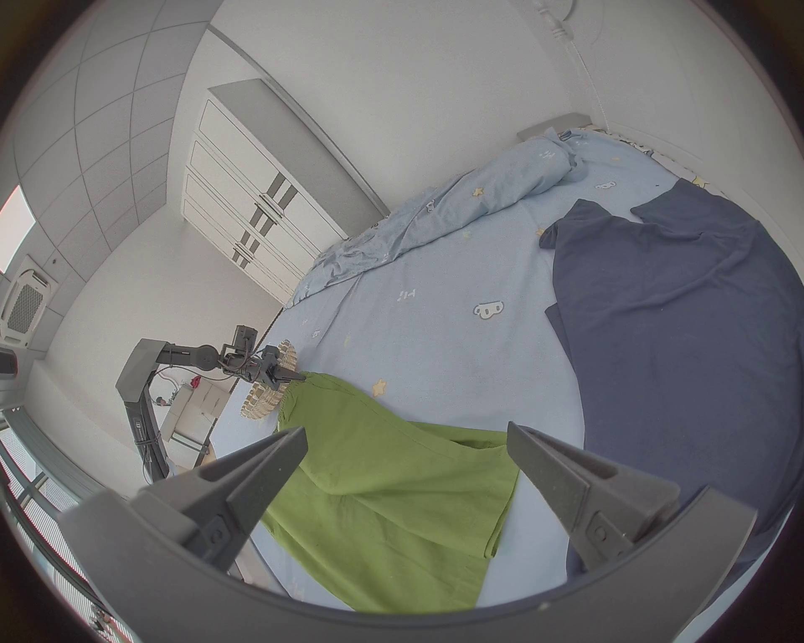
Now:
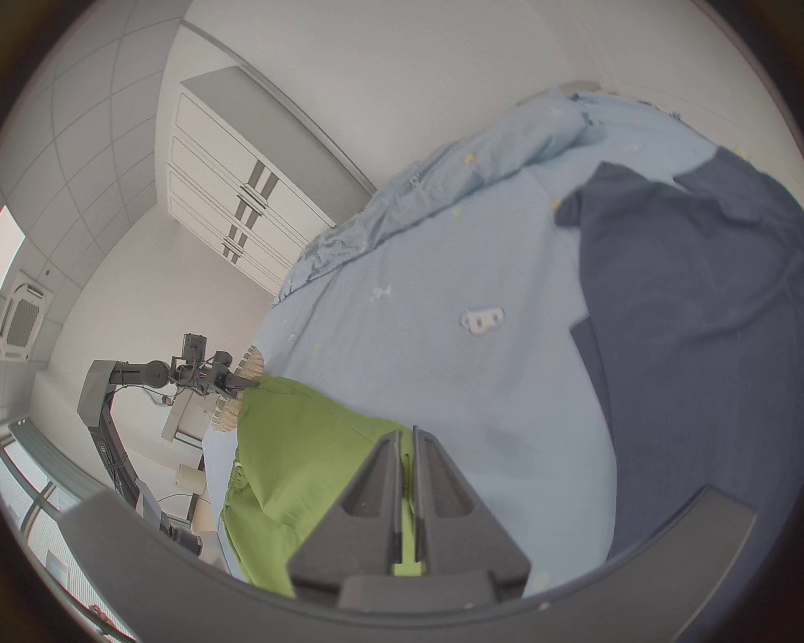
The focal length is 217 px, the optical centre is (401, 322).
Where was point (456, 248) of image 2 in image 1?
[467, 262]
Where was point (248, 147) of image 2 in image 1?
[271, 159]
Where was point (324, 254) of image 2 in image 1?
[344, 263]
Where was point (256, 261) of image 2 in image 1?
[266, 267]
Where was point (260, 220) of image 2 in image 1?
[274, 228]
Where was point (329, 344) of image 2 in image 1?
[361, 335]
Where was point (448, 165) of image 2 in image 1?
[459, 195]
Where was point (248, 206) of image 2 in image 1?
[264, 214]
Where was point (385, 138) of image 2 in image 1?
[396, 160]
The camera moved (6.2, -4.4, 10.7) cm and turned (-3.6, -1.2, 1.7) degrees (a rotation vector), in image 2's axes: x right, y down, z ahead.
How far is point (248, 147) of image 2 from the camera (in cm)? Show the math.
Match in image 1: (271, 159)
Lens distortion: too large to triangulate
Depth: about 88.1 cm
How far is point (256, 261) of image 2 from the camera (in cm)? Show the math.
Match in image 1: (266, 267)
Lens distortion: too large to triangulate
Depth: about 181.7 cm
